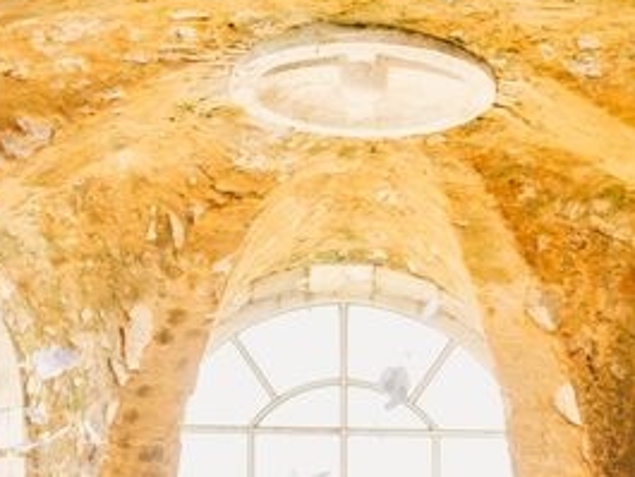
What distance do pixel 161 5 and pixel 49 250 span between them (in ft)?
10.1

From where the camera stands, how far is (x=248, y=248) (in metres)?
9.23

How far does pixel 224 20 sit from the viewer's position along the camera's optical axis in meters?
6.70

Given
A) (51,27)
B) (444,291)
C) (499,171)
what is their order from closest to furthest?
1. (51,27)
2. (499,171)
3. (444,291)

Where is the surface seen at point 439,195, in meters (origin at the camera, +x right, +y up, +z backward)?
(0.59, 0.21, -8.79)

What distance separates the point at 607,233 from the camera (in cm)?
880

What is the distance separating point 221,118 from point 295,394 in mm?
3420

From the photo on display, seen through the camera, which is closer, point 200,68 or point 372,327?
point 200,68

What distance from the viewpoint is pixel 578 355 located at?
360 inches

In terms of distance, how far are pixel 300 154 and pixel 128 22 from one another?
203cm

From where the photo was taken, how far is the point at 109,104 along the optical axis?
7371mm

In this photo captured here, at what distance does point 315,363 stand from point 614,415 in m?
2.44

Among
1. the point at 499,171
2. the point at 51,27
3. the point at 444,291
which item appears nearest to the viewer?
the point at 51,27

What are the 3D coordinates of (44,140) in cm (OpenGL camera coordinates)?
(-111, 40, -742)

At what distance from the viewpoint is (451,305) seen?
35.8ft

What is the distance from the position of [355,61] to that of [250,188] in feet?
7.39

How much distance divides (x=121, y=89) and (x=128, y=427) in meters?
2.37

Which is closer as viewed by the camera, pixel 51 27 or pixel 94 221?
pixel 51 27

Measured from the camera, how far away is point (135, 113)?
7.59 metres

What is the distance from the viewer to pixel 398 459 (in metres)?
11.1

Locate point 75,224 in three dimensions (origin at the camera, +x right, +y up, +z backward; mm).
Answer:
(-1175, 69, -8857)

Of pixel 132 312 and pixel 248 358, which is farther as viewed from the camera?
pixel 248 358

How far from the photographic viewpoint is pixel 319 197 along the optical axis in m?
9.48
